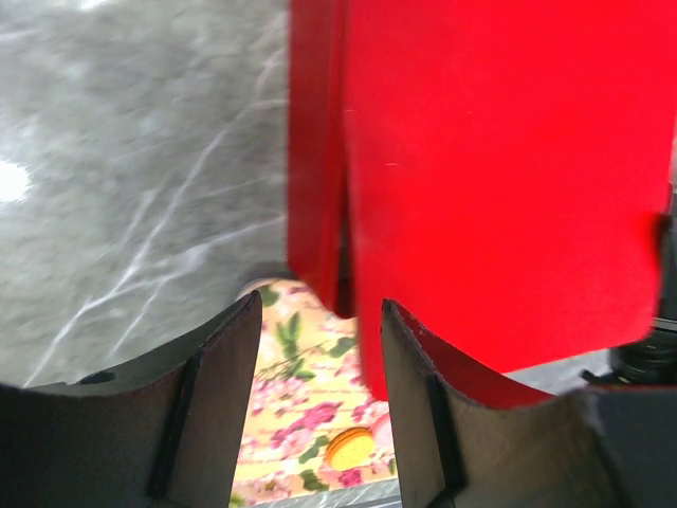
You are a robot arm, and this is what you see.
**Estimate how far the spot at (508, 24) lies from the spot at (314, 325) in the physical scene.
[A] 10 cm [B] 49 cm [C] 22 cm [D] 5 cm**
[C] 22 cm

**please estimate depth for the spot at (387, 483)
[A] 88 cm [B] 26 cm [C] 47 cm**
[C] 47 cm

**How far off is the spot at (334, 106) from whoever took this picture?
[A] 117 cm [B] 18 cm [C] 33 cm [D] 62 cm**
[B] 18 cm

